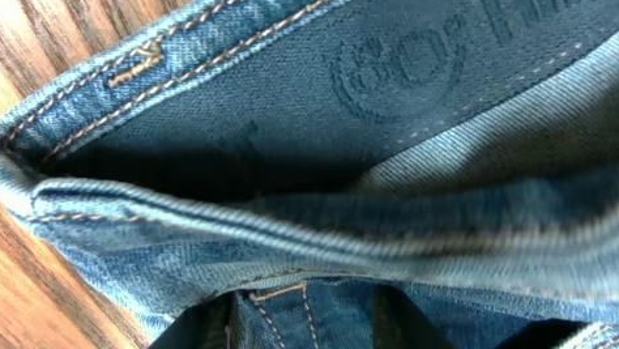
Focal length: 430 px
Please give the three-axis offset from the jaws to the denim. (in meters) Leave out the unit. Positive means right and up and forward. (+0.021, +0.043, +0.002)
